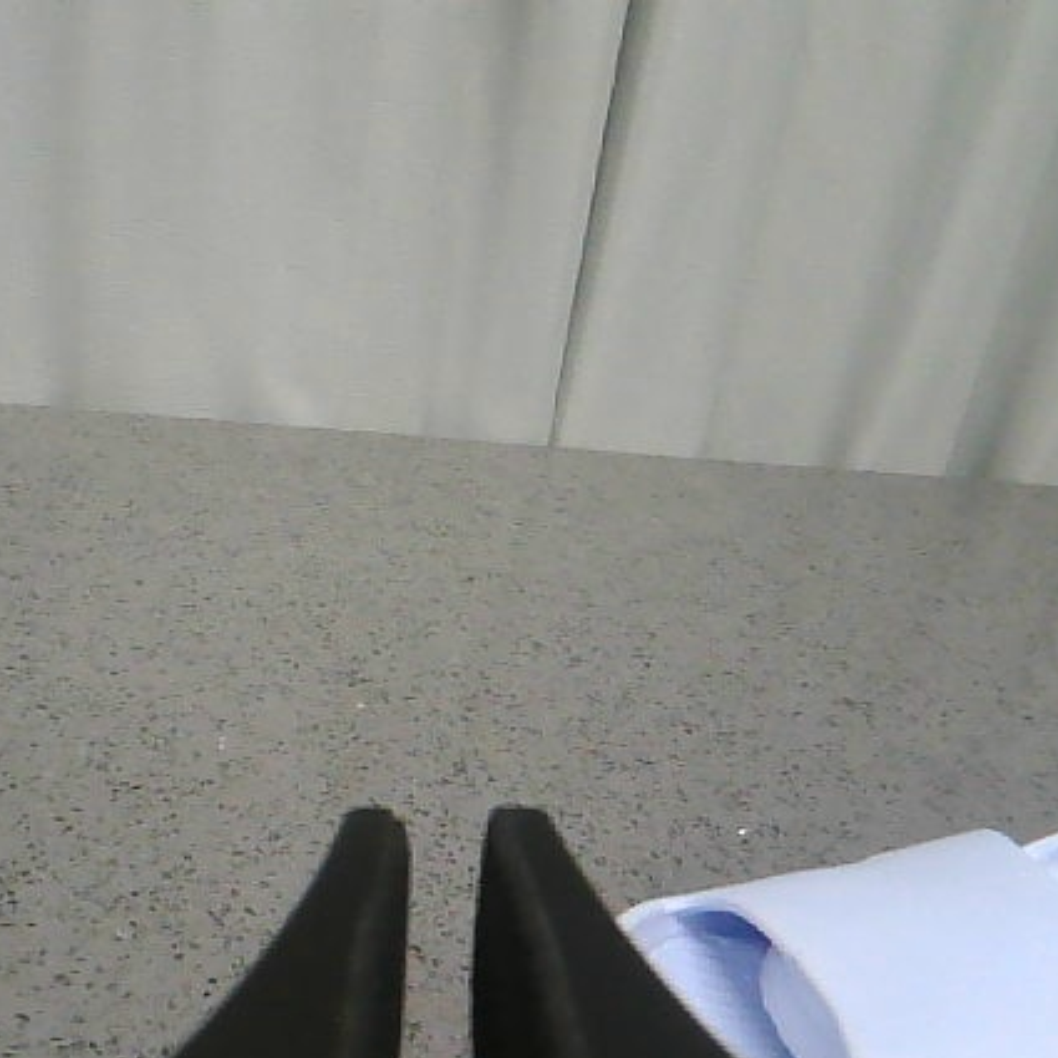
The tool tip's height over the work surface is 0.15m.
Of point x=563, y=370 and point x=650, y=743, point x=650, y=743 is lower.
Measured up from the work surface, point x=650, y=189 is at 0.14m.
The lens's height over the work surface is 0.23m.
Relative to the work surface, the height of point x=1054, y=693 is 0.00m.
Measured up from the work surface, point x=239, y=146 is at 0.13m.
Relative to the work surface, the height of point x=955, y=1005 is 0.06m.
